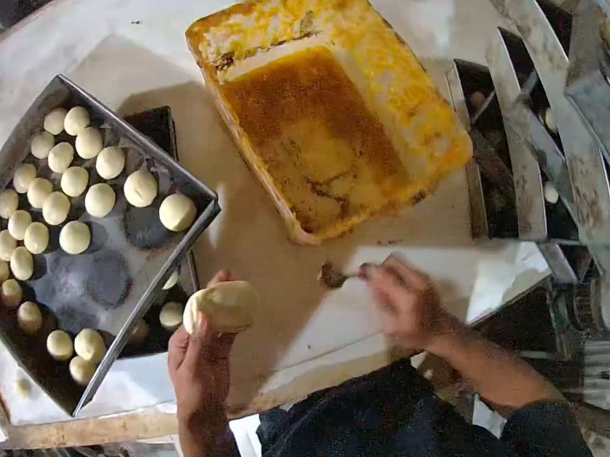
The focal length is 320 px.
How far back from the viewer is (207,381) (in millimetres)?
294

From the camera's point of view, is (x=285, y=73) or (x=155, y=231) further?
(x=285, y=73)

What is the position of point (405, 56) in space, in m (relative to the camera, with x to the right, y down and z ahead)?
(0.153, -0.262, 0.409)

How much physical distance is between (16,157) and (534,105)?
3.015ft

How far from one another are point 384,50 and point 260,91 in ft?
0.770

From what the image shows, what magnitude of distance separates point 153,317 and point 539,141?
64.8 cm

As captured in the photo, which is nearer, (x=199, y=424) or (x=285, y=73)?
(x=199, y=424)

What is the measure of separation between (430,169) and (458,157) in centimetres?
6.9

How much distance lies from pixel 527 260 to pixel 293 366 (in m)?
0.532

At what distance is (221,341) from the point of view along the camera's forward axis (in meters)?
0.313

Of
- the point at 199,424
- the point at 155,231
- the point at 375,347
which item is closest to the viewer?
the point at 199,424

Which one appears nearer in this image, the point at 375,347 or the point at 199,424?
the point at 199,424

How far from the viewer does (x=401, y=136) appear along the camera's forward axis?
51.7cm

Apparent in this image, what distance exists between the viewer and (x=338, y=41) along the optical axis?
1.719ft

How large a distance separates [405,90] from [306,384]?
0.516 metres

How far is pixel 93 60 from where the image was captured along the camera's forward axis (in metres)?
0.545

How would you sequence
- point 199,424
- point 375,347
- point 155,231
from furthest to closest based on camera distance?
point 375,347 > point 155,231 > point 199,424

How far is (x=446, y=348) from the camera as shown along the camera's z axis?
325 mm

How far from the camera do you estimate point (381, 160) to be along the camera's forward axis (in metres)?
0.555

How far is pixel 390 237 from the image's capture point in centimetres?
55.3

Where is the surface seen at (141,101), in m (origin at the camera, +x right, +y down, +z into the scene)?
(-0.302, -0.244, 0.498)

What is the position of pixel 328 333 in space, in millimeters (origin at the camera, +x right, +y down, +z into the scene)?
(41, 175, 506)

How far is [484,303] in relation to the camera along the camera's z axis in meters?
0.562
